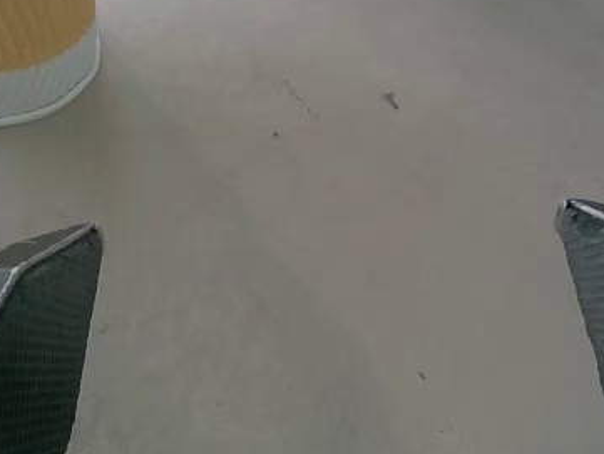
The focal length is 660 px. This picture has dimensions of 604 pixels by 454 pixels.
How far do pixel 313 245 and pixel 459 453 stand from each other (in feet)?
0.225

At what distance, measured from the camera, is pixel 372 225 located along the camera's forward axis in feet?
0.682

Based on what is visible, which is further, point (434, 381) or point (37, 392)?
point (434, 381)

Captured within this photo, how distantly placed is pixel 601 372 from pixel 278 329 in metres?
0.095

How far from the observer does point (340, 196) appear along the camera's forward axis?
212 mm

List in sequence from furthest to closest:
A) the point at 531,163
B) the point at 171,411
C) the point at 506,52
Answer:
the point at 506,52 → the point at 531,163 → the point at 171,411

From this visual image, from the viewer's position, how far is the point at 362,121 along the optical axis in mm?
237

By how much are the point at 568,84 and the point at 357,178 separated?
5.14 inches

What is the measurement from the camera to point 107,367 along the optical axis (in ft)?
0.511

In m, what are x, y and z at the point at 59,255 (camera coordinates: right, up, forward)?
(-0.032, -0.004, 0.085)

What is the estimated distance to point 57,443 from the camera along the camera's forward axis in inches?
3.25

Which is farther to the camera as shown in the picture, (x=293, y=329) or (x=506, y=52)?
(x=506, y=52)

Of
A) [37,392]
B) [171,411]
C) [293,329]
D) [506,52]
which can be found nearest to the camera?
[37,392]

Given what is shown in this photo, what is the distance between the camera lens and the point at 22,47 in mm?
180

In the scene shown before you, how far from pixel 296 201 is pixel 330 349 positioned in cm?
5.0

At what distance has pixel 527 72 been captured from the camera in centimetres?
28.8

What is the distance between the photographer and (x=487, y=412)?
0.584 feet

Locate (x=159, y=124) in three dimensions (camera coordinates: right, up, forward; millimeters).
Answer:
(-45, 33, 208)

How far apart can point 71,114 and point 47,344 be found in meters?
0.135

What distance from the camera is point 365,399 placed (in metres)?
0.171

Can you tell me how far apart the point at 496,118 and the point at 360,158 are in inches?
2.74

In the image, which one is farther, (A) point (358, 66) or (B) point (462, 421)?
(A) point (358, 66)

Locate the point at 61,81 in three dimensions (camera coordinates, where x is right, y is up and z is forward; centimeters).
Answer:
(-7.3, 4.4, 19.4)
